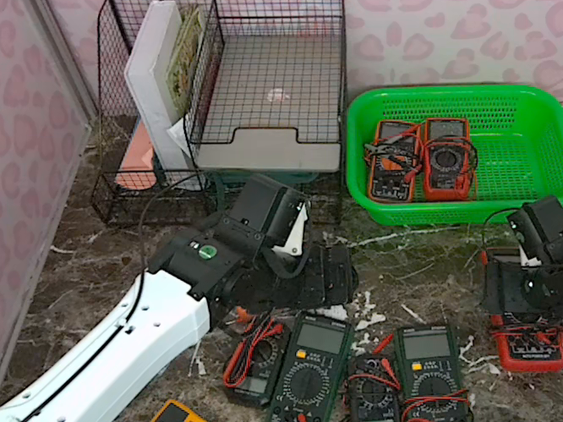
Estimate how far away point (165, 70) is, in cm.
96.4
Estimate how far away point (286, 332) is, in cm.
91.7
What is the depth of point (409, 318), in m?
0.96
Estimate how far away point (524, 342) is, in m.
0.85
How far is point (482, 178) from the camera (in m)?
1.12
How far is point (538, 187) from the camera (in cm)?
111.0
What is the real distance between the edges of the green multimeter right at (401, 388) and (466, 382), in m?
0.09
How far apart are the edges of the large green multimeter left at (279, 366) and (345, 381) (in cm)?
9.4
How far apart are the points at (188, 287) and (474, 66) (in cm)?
81.9
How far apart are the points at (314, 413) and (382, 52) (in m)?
0.64
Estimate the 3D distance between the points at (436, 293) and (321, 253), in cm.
33.4
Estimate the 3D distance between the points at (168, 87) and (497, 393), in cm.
65.9
